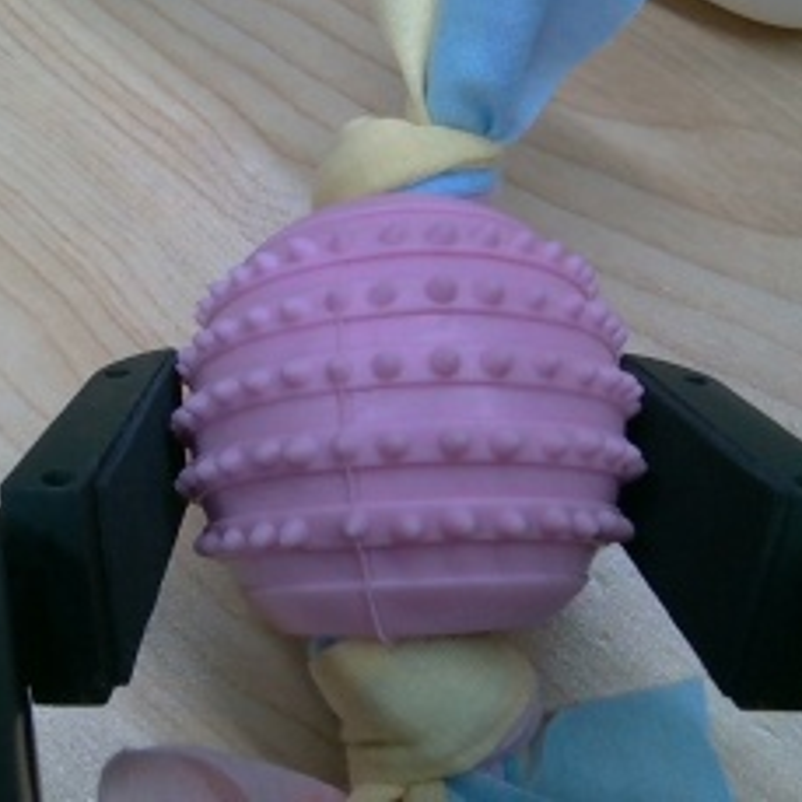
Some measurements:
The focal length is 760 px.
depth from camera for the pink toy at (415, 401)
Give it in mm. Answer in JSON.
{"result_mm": 69}
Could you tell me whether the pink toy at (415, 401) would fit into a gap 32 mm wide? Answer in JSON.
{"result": false}
